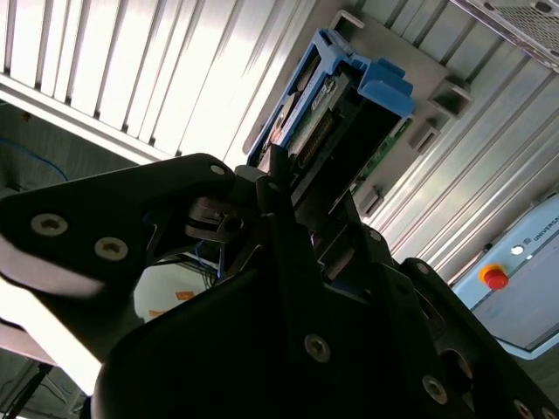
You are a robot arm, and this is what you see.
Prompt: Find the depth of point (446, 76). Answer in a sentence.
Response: From the viewpoint of this photo, point (446, 76) is 39.9 cm away.

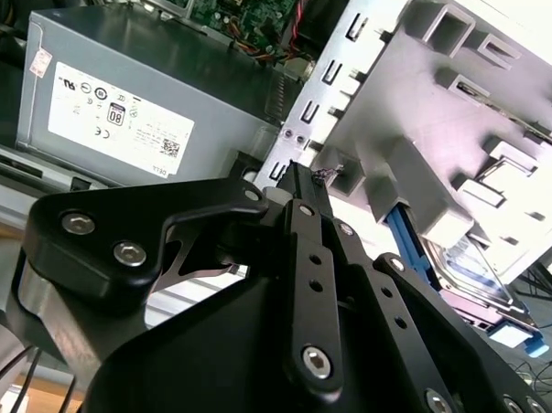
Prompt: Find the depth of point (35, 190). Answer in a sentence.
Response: From the viewpoint of this photo, point (35, 190) is 21.9 cm away.

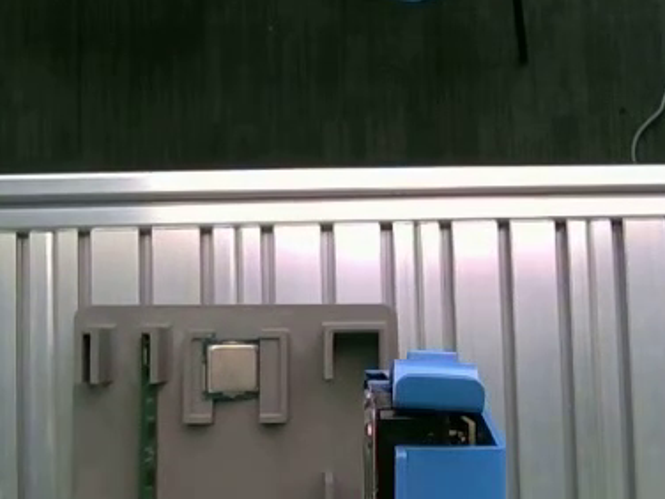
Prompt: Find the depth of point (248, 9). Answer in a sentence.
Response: From the viewpoint of this photo, point (248, 9) is 136.4 cm away.

